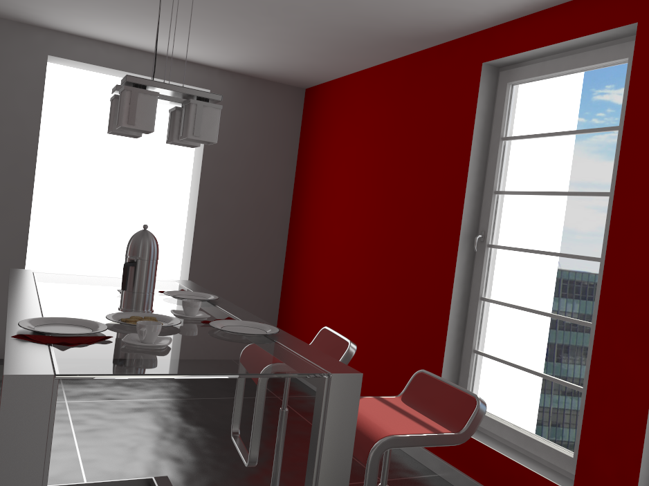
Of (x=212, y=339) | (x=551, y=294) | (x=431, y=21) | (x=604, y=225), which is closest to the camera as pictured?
(x=212, y=339)

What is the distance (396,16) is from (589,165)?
1.40m

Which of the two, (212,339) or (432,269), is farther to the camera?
(432,269)

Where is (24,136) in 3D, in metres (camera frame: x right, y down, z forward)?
(-2.32, -0.82, 4.76)

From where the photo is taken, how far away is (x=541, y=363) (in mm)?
3124

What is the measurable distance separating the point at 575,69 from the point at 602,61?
0.54 ft

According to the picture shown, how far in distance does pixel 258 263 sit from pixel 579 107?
11.1ft

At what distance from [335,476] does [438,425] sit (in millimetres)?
623

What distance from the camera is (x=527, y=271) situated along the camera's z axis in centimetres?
327

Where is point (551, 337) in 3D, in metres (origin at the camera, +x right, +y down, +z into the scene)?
(1.14, 0.47, 3.08)

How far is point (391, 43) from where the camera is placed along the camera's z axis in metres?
4.07

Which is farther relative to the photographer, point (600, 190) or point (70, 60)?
point (70, 60)

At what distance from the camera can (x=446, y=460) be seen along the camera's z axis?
351cm

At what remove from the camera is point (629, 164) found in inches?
104

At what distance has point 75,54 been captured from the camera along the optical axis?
4.87 metres

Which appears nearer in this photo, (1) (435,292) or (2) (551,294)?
(2) (551,294)

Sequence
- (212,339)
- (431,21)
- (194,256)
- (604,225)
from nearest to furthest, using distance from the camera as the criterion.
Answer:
(212,339) < (604,225) < (431,21) < (194,256)

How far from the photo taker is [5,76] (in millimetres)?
4669

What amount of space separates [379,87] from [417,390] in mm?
2860

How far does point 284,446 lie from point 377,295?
4.04 feet

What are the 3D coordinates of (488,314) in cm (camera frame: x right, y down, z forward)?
(93, 41, 350)

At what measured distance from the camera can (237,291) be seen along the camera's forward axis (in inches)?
222

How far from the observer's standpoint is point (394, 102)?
172 inches
